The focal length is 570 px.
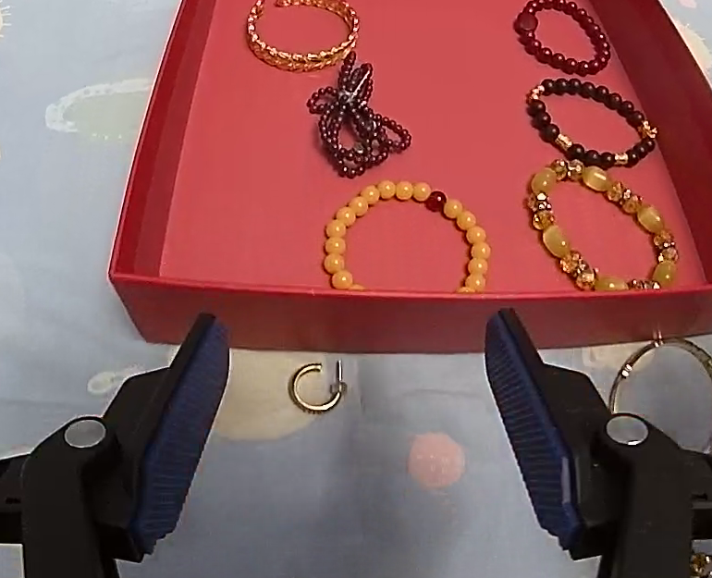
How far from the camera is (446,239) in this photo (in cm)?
22.3

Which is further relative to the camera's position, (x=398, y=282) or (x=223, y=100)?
(x=223, y=100)

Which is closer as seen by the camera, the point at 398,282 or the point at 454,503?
the point at 454,503

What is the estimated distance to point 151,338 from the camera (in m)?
0.186

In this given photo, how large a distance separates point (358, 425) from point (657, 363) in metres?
0.124

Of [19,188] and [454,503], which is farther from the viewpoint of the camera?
[19,188]

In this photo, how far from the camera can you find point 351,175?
0.229 m

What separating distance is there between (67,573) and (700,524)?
0.085 meters

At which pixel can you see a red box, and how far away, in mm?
(279, 315), 166 mm

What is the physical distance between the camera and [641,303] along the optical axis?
173 millimetres

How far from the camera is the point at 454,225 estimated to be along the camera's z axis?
22.6 centimetres

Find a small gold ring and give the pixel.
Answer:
(300, 388)

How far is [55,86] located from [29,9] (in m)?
0.074

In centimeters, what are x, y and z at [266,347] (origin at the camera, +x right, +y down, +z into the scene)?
(-3.0, 2.0, 19.1)

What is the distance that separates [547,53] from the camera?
10.82 inches

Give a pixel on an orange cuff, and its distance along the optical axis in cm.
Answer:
[259, 32], 26.2 cm

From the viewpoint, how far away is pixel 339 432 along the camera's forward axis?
0.614 feet

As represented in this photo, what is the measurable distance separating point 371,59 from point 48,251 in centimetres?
17.5

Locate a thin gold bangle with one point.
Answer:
(683, 344)

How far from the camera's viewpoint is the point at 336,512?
0.576 feet

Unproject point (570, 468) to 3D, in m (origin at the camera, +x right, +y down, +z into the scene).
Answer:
(0.031, 0.028, 0.078)
